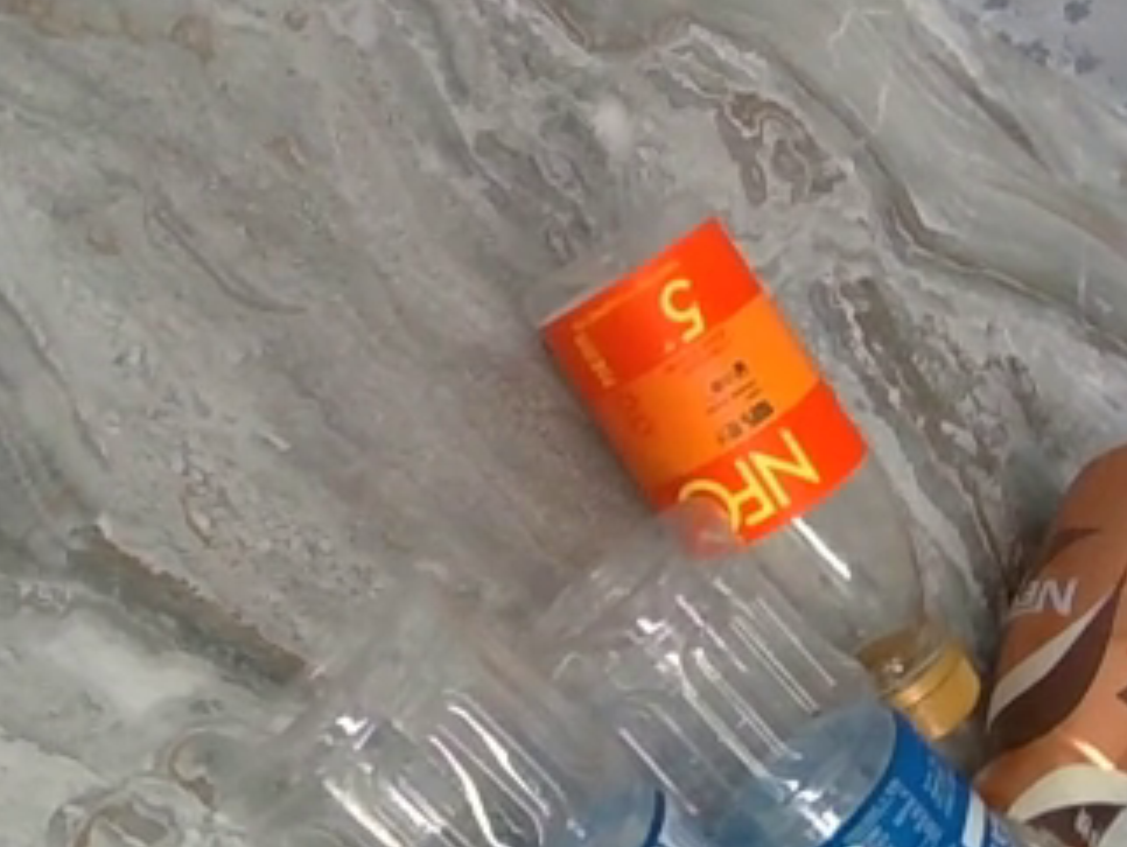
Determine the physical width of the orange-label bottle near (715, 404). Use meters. 0.055m
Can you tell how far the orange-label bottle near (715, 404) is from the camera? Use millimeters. 351mm
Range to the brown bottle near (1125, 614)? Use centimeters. 38.9cm
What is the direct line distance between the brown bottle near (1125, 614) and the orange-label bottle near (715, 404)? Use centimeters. 14.5cm
